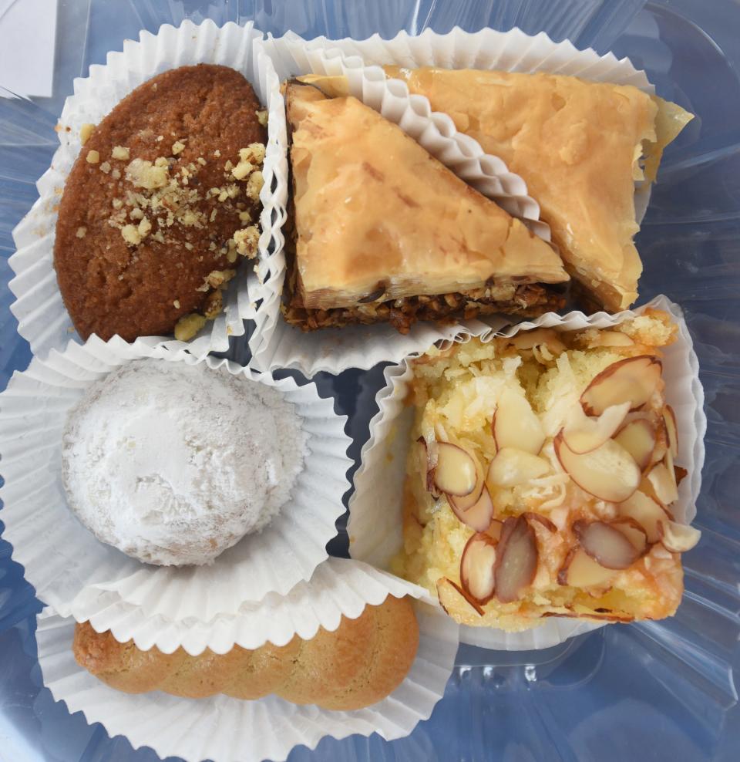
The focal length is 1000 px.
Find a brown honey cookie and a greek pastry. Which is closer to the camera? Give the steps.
Brown honey cookie: pixel (163, 205), depth ~ 19.5 cm
Greek pastry: pixel (271, 667), depth ~ 21.9 cm
Compare the depths: 19.5 < 21.9
Closer: brown honey cookie
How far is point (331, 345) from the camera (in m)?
0.222
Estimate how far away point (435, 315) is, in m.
0.211
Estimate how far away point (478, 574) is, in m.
0.198
